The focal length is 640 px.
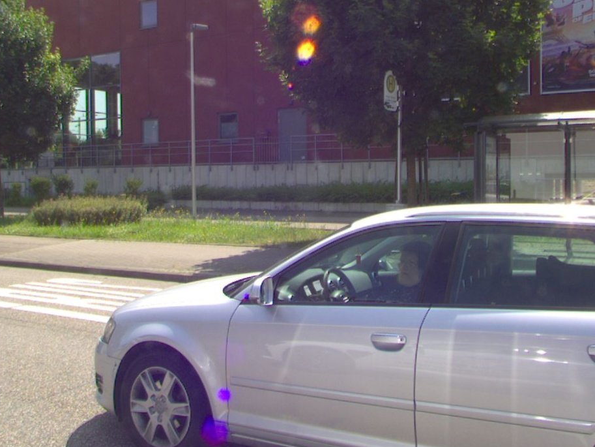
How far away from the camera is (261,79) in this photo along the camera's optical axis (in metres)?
29.0

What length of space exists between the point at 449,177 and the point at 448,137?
27.6ft

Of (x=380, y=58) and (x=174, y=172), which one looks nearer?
(x=380, y=58)

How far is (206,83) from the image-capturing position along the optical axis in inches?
1198

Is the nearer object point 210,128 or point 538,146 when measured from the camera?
point 538,146

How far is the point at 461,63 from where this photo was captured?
11.9 metres

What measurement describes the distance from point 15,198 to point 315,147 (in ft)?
50.2

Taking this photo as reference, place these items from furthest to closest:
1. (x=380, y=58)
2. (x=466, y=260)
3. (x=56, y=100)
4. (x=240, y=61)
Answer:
1. (x=240, y=61)
2. (x=56, y=100)
3. (x=380, y=58)
4. (x=466, y=260)

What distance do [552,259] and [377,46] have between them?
8728mm

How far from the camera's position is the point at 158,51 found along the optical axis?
31778 millimetres

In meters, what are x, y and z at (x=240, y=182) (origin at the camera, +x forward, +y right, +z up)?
(27.86, -2.50, 1.74)

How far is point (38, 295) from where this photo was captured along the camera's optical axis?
9.31 m

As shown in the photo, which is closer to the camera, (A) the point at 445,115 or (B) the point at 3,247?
(A) the point at 445,115

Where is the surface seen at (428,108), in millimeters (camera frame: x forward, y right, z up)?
(13011, 2642, 2247)

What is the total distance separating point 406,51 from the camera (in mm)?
12059

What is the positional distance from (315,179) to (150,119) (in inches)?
433

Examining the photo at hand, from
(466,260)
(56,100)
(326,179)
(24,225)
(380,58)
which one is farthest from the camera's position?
(326,179)

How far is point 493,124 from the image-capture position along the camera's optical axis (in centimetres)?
1208

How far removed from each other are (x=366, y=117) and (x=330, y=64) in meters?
1.30

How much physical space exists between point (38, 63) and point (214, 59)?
34.0 ft

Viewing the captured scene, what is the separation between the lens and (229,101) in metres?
29.9

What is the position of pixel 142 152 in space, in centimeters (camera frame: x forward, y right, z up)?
(3267, -805, 354)

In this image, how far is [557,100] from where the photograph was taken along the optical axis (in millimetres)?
23231
